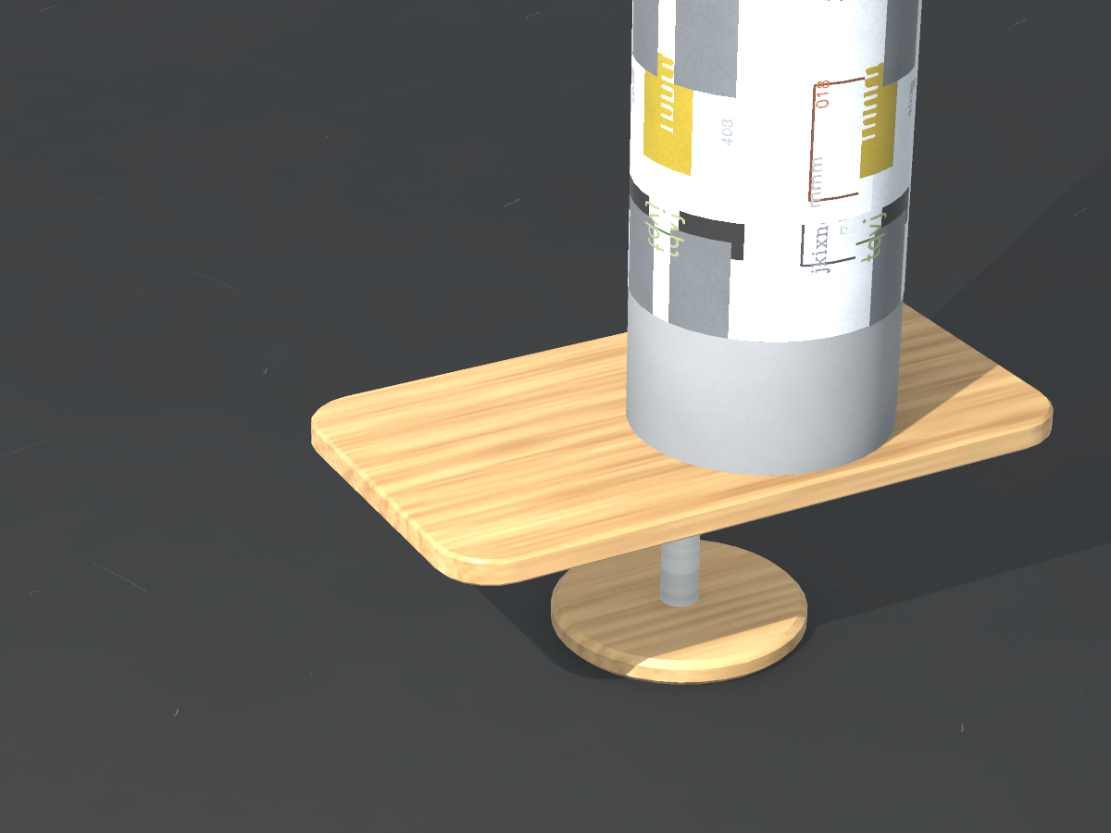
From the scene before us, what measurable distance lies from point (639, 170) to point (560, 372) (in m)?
0.09

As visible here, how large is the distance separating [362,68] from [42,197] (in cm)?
18.4

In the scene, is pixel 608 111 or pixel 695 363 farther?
pixel 608 111

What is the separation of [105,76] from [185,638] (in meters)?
0.47

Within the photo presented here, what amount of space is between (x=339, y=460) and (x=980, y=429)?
0.18 metres

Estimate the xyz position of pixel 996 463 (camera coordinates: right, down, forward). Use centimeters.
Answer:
(14.2, 1.5, 99.0)

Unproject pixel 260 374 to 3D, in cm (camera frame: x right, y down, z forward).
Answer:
(-10.0, -1.4, 104.6)

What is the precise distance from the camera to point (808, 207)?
0.80 meters

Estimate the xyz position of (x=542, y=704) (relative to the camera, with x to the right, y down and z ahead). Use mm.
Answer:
(-4, 80, 858)

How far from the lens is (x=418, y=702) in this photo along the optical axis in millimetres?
859

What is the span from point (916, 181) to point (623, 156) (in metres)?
0.12

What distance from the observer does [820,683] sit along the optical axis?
86.9 centimetres

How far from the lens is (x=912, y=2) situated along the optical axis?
794 mm

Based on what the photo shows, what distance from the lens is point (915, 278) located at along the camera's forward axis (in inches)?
44.10

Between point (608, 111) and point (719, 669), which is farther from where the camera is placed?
point (608, 111)

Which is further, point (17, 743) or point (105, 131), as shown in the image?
point (105, 131)

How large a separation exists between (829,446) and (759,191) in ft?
0.26

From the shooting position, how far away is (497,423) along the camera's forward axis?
86.1 cm

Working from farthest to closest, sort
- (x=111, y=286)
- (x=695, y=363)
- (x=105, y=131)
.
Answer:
(x=105, y=131)
(x=111, y=286)
(x=695, y=363)

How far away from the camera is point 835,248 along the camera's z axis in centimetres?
80.7

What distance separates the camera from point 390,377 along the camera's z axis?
104.4cm

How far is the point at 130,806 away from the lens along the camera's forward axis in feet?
2.67

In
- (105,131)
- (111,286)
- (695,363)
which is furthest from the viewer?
(105,131)
